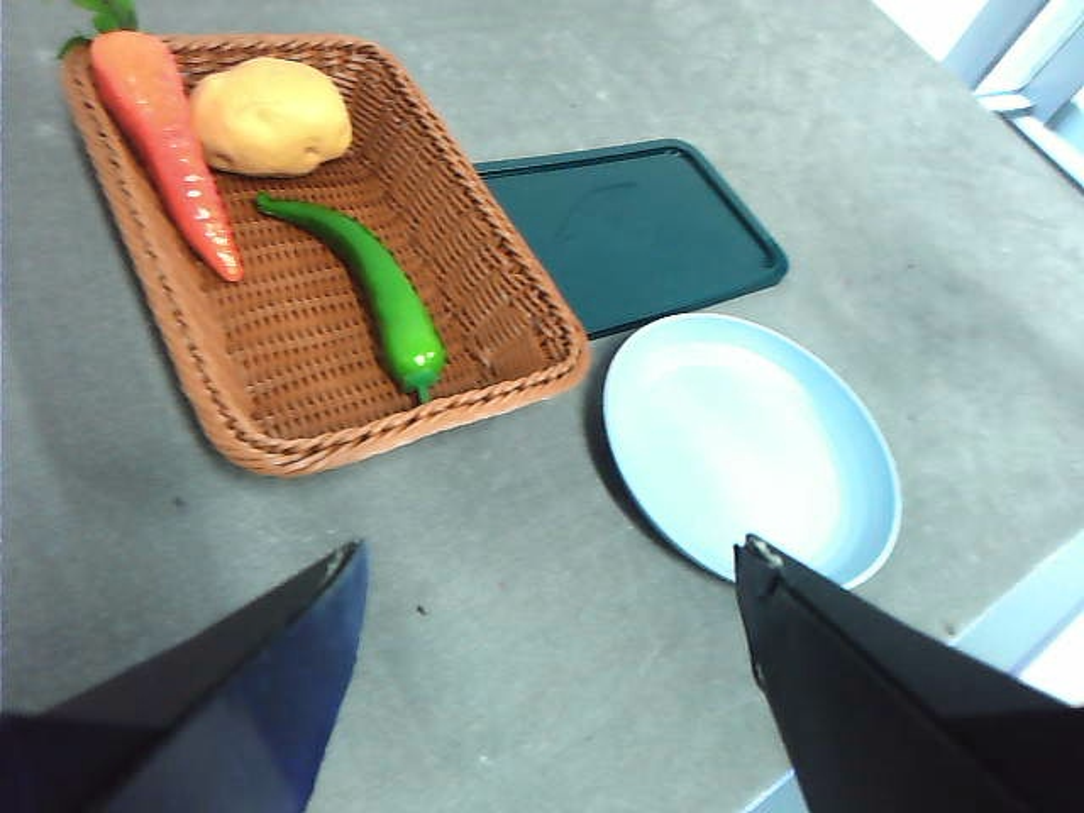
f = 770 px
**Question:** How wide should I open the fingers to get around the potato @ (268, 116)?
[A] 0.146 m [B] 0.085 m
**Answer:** [B] 0.085 m

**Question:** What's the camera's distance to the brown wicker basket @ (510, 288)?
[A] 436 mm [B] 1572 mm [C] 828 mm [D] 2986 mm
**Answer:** [A] 436 mm

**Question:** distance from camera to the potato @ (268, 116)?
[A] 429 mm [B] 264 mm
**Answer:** [A] 429 mm

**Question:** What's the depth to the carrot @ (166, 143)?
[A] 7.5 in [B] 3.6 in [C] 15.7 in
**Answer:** [C] 15.7 in

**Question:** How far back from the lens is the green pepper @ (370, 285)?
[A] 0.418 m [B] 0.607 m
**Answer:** [A] 0.418 m

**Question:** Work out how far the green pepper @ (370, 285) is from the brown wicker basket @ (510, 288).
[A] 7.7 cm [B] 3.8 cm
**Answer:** [A] 7.7 cm

